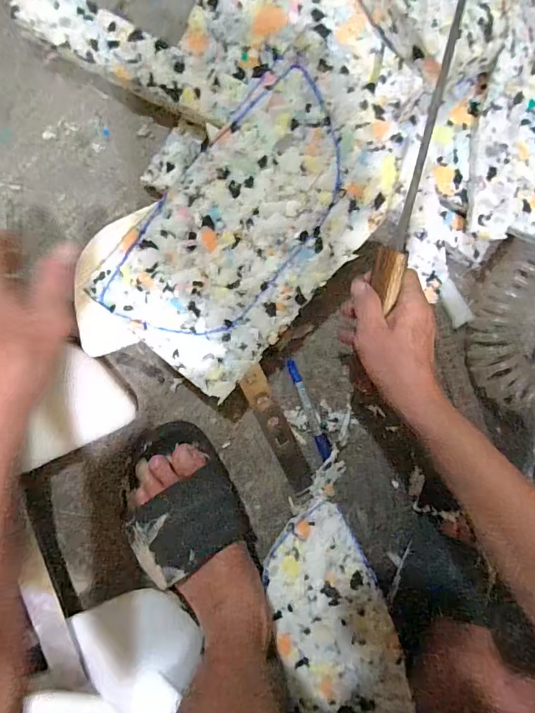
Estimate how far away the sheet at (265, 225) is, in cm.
39.2
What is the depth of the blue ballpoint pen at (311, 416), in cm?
48.0
